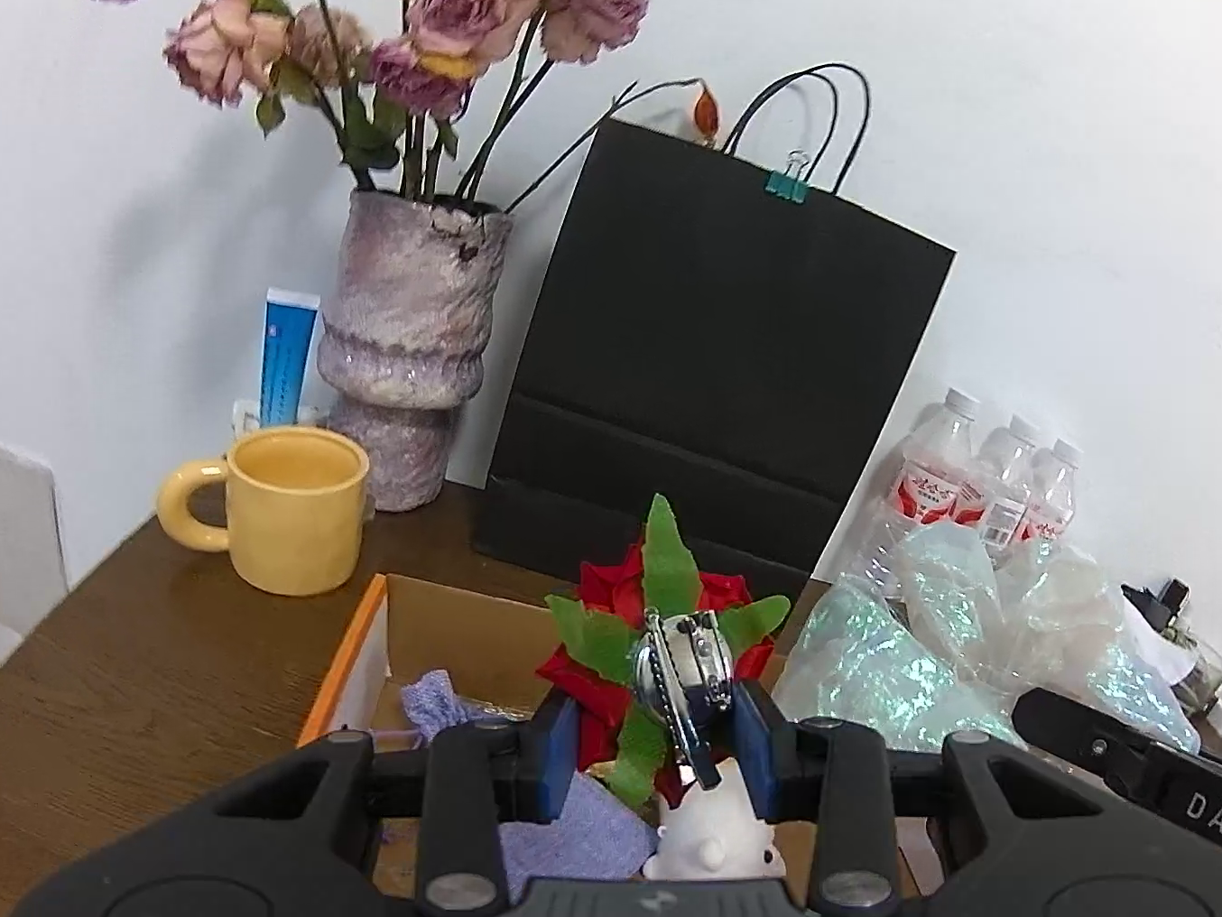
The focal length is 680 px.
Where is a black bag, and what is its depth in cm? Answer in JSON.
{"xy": [711, 356], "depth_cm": 43.9}
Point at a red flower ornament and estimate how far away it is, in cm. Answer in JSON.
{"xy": [658, 645], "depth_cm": 13.9}
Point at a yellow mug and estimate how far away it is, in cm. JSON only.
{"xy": [295, 509], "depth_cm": 35.5}
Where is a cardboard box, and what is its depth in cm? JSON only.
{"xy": [368, 645], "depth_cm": 29.4}
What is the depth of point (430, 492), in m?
0.527
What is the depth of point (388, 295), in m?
0.411
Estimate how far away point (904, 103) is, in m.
0.461
